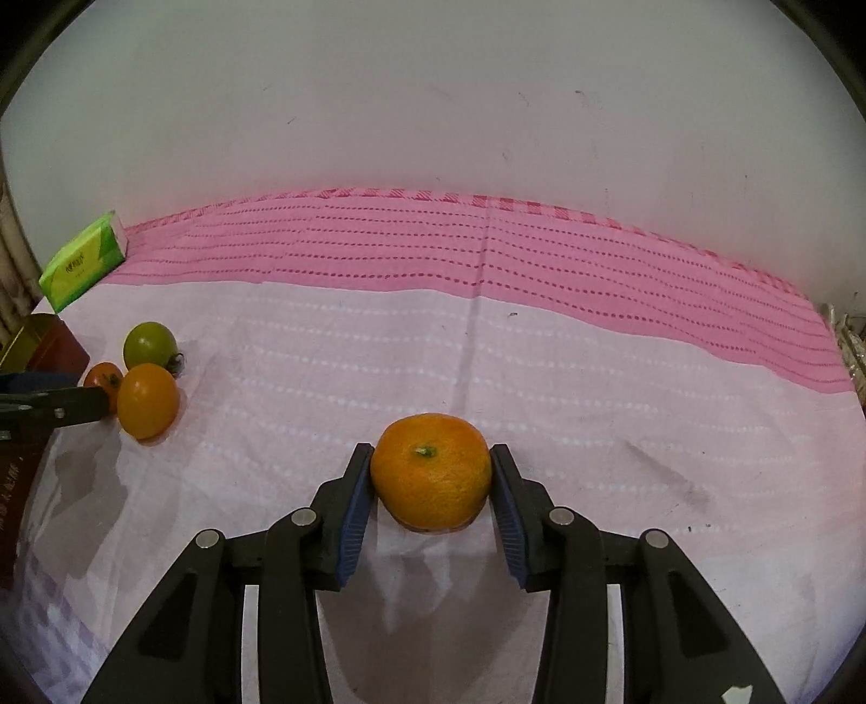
In reality, the orange fruit near (431, 475) is 0.04 m wide.
The green tomato has a depth from the camera of 0.13 m.
The orange fruit near (431, 475) sits 0.09 m from the camera.
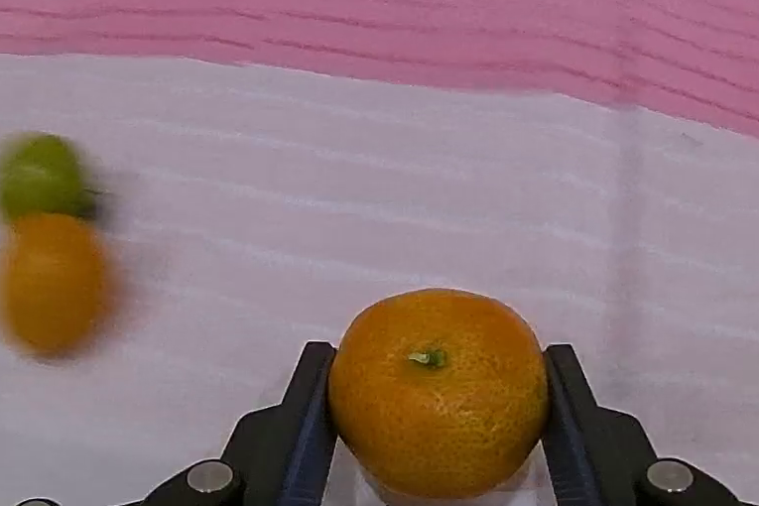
The orange fruit near (439, 377) has a depth from the camera of 0.10 m.
The green tomato near (36, 176) sits 0.15 m from the camera.
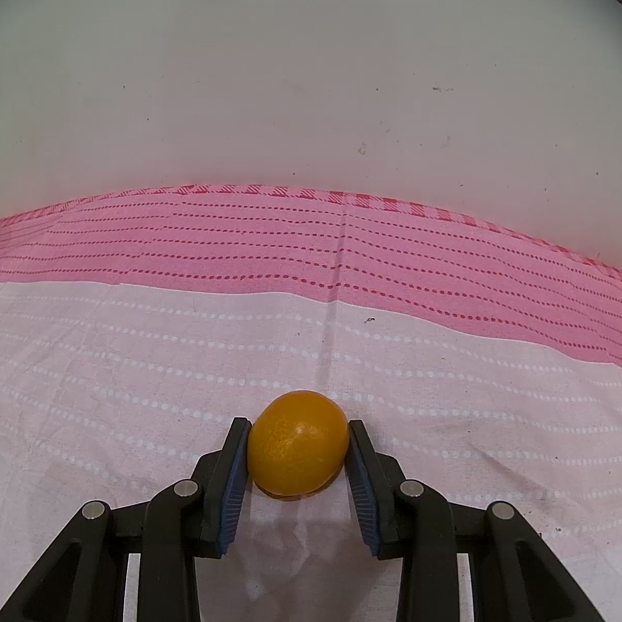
The orange fruit has a depth from the camera of 0.10 m.
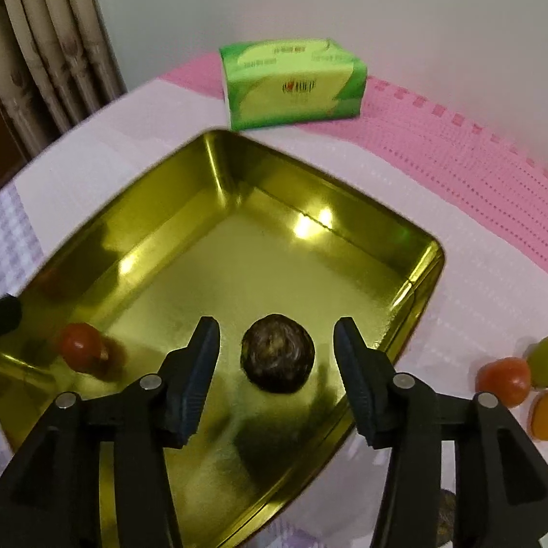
The red tomato near (82, 347) has a depth from the camera of 0.14 m.
